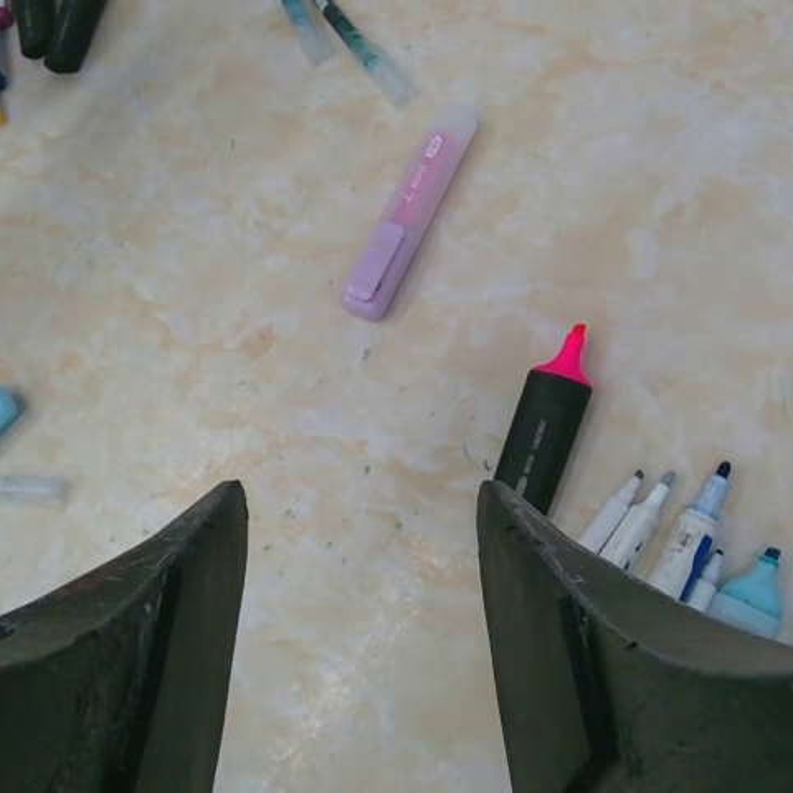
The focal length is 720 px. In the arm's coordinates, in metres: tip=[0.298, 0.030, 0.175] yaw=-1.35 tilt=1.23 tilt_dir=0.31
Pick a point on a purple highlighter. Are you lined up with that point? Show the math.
Purple highlighter: at (384, 265)
Going straight down, the gripper lands at: (465, 581)
Offset right in the picture ≈ -0.030 m
Offset up in the picture ≈ 0.143 m
Picture right, in the arm's axes = (cos(yaw), sin(yaw)) = (cos(-1.35), sin(-1.35)) = (0.219, -0.976)
Picture up, in the arm's axes = (-sin(yaw), cos(yaw)) = (0.976, 0.219)
Move = offset right · picture right + offset up · picture up = -0.030 · (0.219, -0.976) + 0.143 · (0.976, 0.219) = (0.133, 0.061) m
Goal = tip + move = (0.298, 0.030) + (0.133, 0.061) = (0.431, 0.091) m
Distance to move = √(0.133² + 0.061²) = 0.146 m
Lined up (within 0.02 m)? 0.146 ≥ 0.02, so no
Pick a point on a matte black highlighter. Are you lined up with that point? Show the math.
Matte black highlighter: at (554, 400)
Going straight down, the gripper lands at: (465, 581)
Offset right in the picture ≈ 0.042 m
Offset up in the picture ≈ 0.069 m
Picture right, in the arm's axes = (cos(yaw), sin(yaw)) = (cos(-1.35), sin(-1.35)) = (0.219, -0.976)
Picture up, in the arm's axes = (-sin(yaw), cos(yaw)) = (0.976, 0.219)
Move = offset right · picture right + offset up · picture up = 0.042 · (0.219, -0.976) + 0.069 · (0.976, 0.219) = (0.077, -0.026) m
Goal = tip + move = (0.298, 0.030) + (0.077, -0.026) = (0.375, 0.004) m
Distance to move = √(0.077² + (-0.026)²) = 0.081 m
Lined up (within 0.02 m)? 0.081 ≥ 0.02, so no
